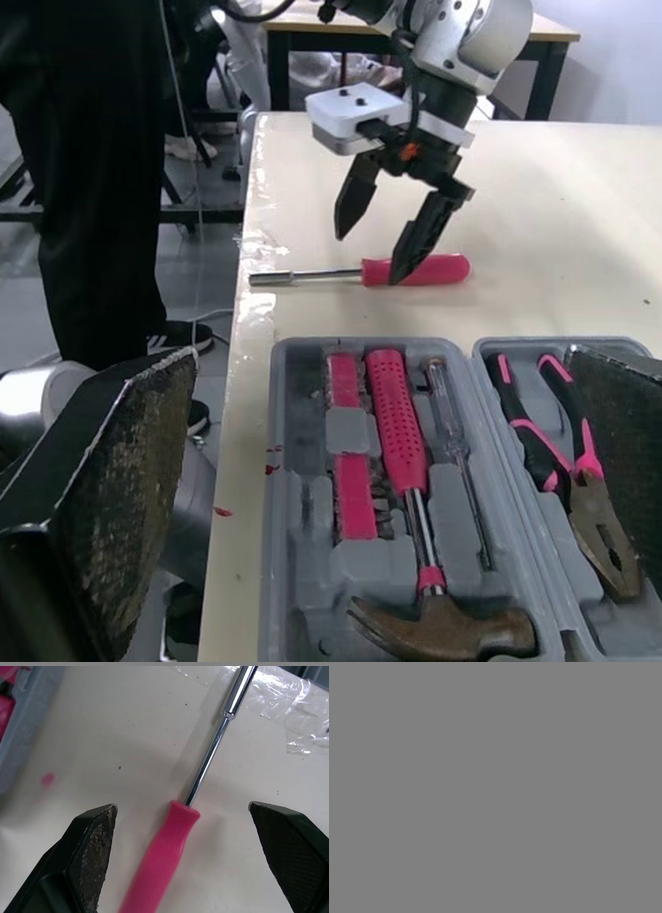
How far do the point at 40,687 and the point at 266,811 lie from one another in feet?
0.40

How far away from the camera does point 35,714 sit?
102 mm

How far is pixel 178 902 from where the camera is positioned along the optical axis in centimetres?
12.5

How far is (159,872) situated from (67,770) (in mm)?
80

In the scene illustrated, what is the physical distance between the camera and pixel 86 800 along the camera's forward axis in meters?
0.12

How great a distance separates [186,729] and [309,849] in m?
0.08

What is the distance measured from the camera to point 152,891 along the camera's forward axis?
0.407 ft

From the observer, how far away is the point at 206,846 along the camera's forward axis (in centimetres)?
12.1

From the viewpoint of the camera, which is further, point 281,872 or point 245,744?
point 245,744

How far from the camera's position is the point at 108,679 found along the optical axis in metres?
0.11

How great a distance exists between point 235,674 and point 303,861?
10.2 cm

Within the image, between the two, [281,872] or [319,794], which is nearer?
[281,872]

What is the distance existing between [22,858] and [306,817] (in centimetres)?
14.8

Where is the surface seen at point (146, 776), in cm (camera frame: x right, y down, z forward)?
(-1.2, -0.8, 11.8)

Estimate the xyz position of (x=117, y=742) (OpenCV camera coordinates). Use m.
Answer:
(-0.028, -0.027, 0.116)

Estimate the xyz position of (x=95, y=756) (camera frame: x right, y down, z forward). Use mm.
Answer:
(-40, -19, 115)

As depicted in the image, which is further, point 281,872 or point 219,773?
point 219,773

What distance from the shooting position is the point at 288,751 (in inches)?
4.71

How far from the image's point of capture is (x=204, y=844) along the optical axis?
12.1 cm

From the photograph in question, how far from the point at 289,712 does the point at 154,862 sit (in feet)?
0.39

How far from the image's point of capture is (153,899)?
0.409 feet
